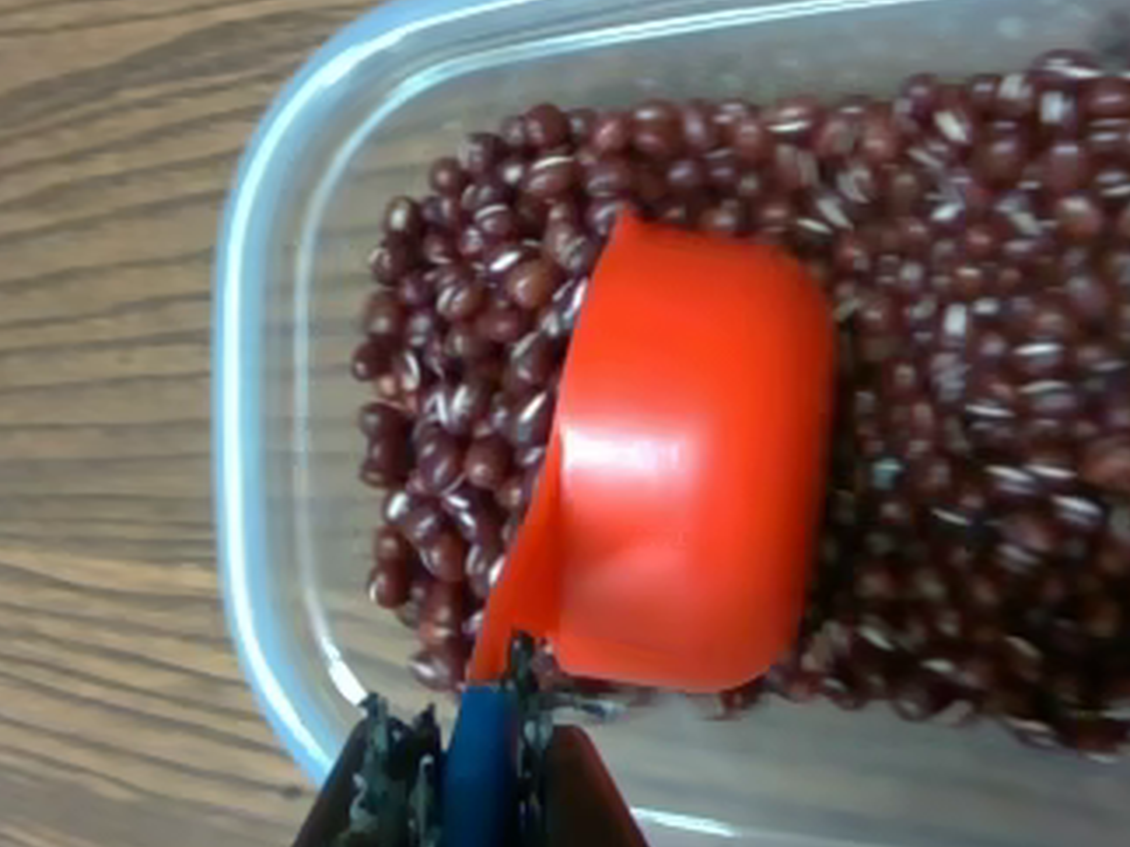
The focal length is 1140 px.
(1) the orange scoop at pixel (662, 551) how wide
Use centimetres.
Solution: approx. 3.3 centimetres
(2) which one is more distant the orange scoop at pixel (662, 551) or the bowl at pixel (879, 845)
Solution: the bowl
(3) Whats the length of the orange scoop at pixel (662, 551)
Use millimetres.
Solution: approx. 56 millimetres
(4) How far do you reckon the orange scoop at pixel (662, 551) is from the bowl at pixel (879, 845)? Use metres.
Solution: approx. 0.100 metres
